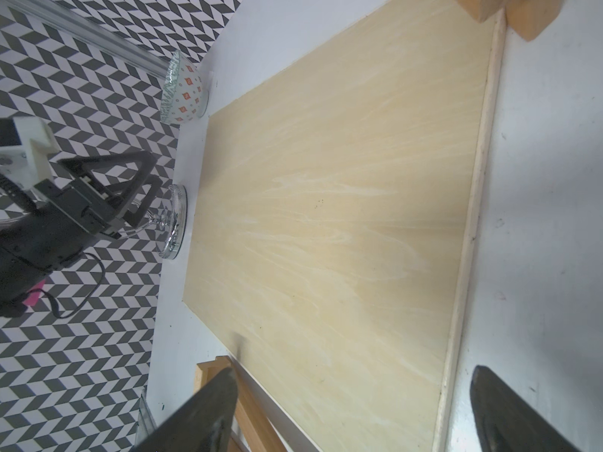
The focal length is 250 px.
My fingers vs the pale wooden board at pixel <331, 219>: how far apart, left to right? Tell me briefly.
It's 1 mm to the left.
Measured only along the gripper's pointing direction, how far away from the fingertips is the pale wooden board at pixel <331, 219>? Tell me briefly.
The pale wooden board at pixel <331, 219> is 119 mm ahead.
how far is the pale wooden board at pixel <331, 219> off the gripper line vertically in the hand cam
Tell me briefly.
Should be 8 mm up.
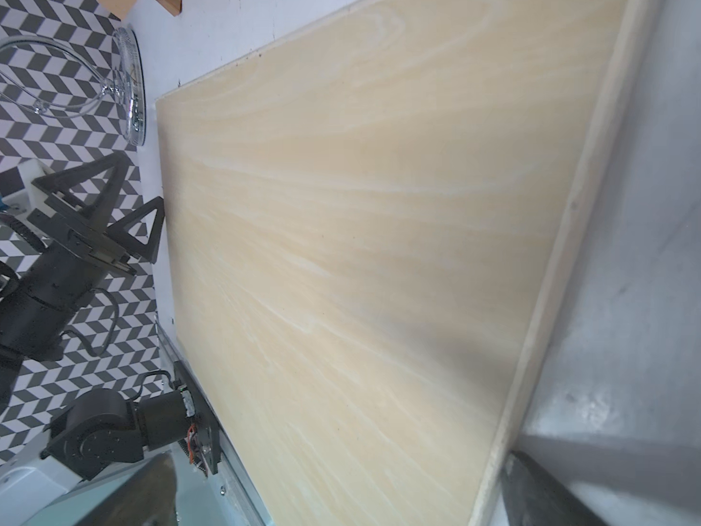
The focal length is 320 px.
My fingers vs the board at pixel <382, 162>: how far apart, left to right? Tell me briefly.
It's 24 mm to the right.
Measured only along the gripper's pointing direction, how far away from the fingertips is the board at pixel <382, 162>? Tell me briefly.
The board at pixel <382, 162> is 58 mm ahead.
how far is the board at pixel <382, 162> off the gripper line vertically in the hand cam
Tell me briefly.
Should be 72 mm up.
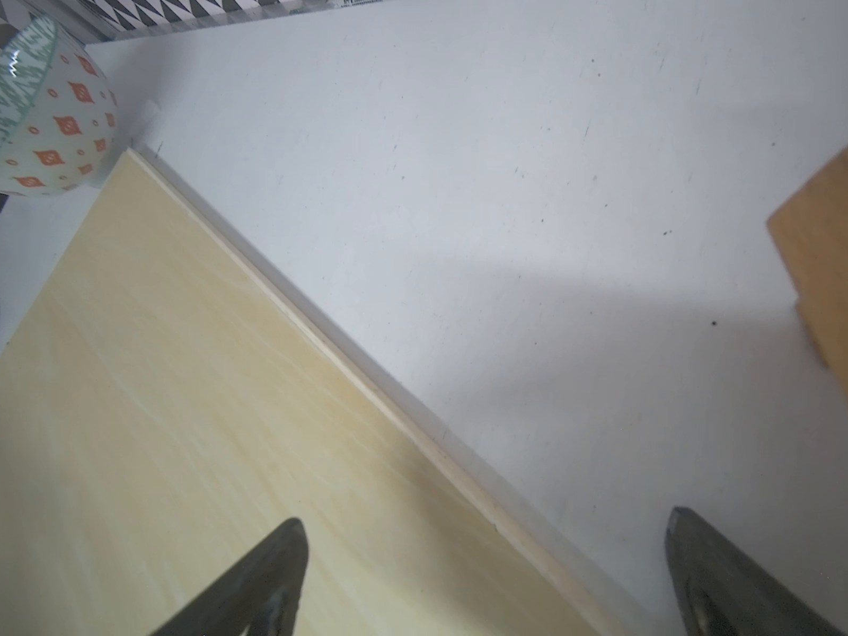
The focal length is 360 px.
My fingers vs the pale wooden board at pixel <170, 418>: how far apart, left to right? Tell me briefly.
It's 146 mm to the left.
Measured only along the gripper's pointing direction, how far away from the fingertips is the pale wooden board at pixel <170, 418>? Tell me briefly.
The pale wooden board at pixel <170, 418> is 82 mm ahead.
